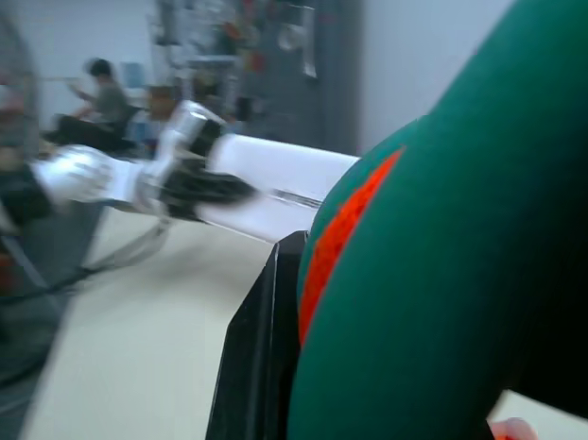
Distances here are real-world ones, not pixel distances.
Straight-line distance, the spot at pixel (170, 147) to the spot at pixel (490, 226): 0.334 m.
The estimated depth of the spot at pixel (288, 335) from the camera is 0.064 m.
Between the spot at pixel (218, 207) and the spot at pixel (246, 328), the one that lies farther from the camera is the spot at pixel (218, 207).
Of the two, the spot at pixel (73, 194) and the spot at pixel (567, 131), the farther is the spot at pixel (73, 194).
Between the spot at pixel (73, 194) and the spot at pixel (288, 335), the distance is 0.406 m.
In this image, the depth of the spot at pixel (170, 147) is roughly 0.343 m.
The camera sees the spot at pixel (490, 226) at a depth of 0.047 m.
From the spot at pixel (567, 131) to the spot at pixel (246, 328) it is 0.056 m.
